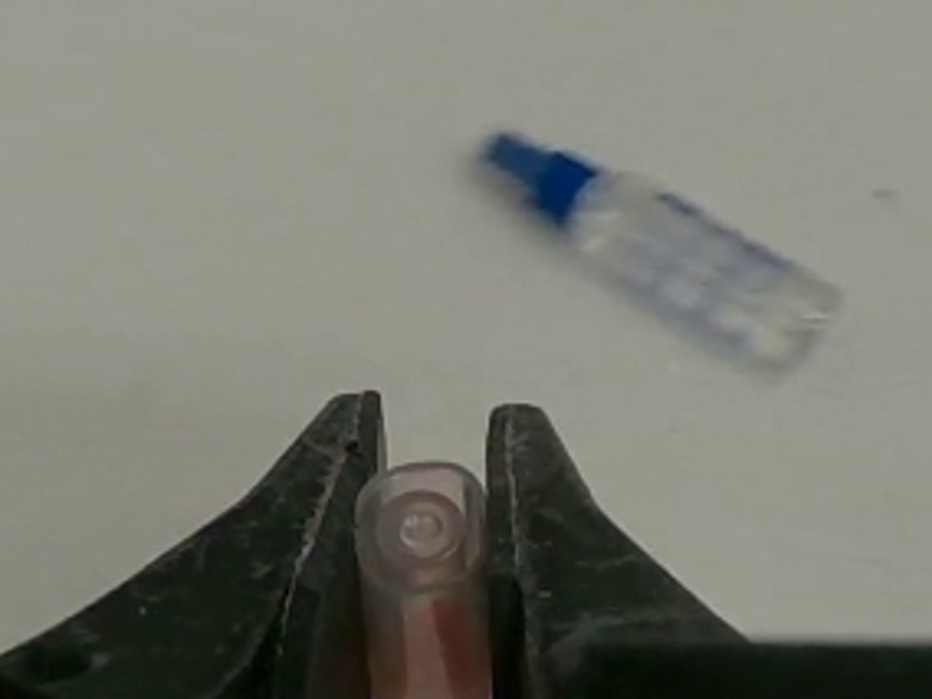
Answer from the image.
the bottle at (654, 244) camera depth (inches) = 17.8
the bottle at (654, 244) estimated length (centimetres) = 13.2
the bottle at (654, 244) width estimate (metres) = 0.037
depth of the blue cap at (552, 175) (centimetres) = 44.1
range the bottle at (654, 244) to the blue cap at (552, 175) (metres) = 0.044
